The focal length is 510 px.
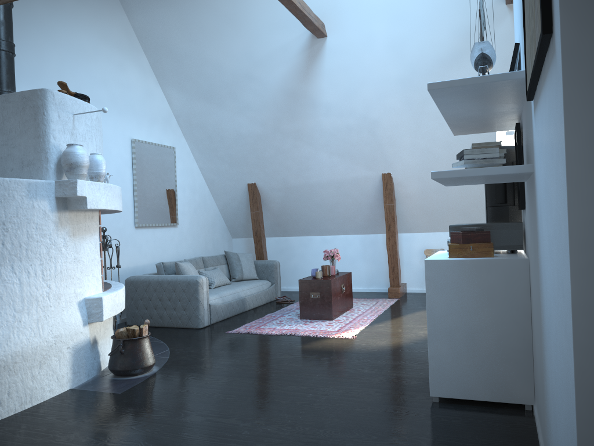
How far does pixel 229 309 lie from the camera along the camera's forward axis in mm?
6629

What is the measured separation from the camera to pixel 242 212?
892cm

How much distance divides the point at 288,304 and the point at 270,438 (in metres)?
4.73

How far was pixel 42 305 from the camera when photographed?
148 inches

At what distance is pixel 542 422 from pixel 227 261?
5826mm

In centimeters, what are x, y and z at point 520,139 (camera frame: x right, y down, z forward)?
(143, -53, 330)

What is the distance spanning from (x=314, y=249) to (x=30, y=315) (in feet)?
18.6

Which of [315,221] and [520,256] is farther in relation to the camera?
[315,221]

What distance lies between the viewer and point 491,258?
3186mm

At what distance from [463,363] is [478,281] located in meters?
0.53

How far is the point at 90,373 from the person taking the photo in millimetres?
4191

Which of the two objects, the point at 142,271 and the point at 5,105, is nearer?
the point at 5,105

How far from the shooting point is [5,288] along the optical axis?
354 cm

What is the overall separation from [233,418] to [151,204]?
4619 millimetres

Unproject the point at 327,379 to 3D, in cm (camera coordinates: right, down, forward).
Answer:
(23, 118, 389)

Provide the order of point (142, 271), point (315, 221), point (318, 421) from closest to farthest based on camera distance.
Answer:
1. point (318, 421)
2. point (142, 271)
3. point (315, 221)

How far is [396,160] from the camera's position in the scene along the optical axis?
24.2 ft

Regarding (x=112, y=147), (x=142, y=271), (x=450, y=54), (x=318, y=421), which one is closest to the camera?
(x=318, y=421)

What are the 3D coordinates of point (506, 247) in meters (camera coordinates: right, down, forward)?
(1.43, 0.17, 3.51)

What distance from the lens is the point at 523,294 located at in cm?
311

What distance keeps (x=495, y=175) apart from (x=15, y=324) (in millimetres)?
3196

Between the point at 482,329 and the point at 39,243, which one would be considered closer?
the point at 482,329

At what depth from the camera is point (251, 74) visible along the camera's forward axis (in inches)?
278
